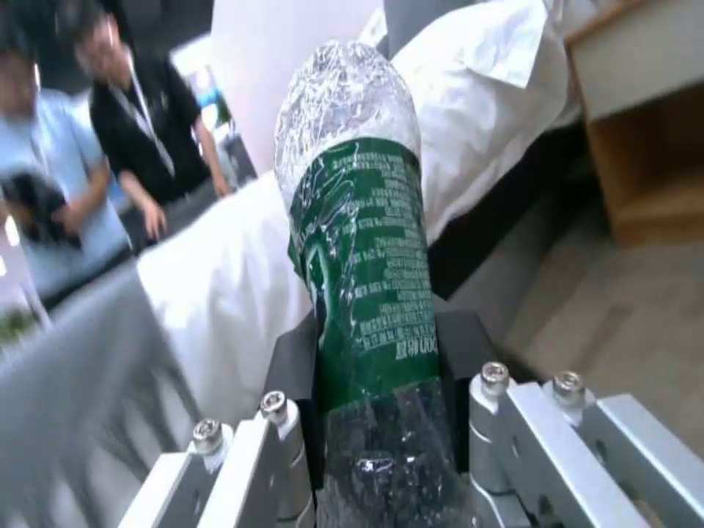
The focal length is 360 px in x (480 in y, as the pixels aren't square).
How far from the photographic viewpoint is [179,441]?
19.32 inches

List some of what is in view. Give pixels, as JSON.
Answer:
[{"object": "bottle", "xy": [359, 257]}]

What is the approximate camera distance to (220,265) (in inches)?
21.46

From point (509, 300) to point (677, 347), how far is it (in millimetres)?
335

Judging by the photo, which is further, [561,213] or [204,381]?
[561,213]

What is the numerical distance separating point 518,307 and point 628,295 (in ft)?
0.77

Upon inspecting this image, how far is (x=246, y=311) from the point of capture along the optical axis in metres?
0.54

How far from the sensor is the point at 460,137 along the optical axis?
28.83 inches

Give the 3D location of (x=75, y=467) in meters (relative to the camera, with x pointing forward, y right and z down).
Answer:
(0.447, -0.346, 0.196)

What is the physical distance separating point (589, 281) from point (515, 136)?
0.36 metres

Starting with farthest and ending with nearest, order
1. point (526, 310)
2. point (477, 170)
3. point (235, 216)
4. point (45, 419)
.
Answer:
1. point (526, 310)
2. point (477, 170)
3. point (235, 216)
4. point (45, 419)

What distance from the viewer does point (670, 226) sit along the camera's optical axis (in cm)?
82.4

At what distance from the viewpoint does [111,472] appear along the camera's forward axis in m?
0.46

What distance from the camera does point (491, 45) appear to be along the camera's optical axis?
2.375 feet

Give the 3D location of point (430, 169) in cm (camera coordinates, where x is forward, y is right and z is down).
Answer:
(70.2, 15.3, -13.1)

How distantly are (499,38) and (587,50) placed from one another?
0.851 ft

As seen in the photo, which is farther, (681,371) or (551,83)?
(551,83)

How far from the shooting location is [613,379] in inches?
25.89
